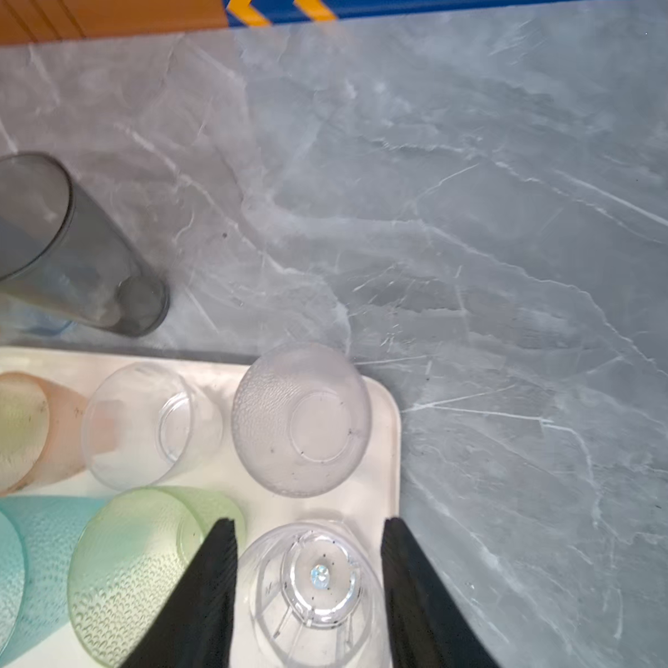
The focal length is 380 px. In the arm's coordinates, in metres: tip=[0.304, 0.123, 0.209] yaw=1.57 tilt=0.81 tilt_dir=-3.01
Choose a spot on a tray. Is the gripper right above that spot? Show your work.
Tray: at (388, 416)
Where the gripper would land: (348, 485)
Gap right in the image ≈ 0.032 m
Gap up in the image ≈ 0.046 m
Image right, in the arm's axes = (cos(yaw), sin(yaw)) = (cos(1.57), sin(1.57)) = (0.001, 1.000)
Image up, in the arm's axes = (-sin(yaw), cos(yaw)) = (-1.000, 0.001)
Move = gap right × image right + gap up × image up = 0.032 × (0.001, 1.000) + 0.046 × (-1.000, 0.001) = (-0.046, 0.032) m
Target = tip + move = (0.304, 0.123) + (-0.046, 0.032) = (0.258, 0.155) m
Distance to move = √((-0.046)² + 0.032²) = 0.056 m
Lined up (within 0.02 m)? 0.056 ≥ 0.02, so no
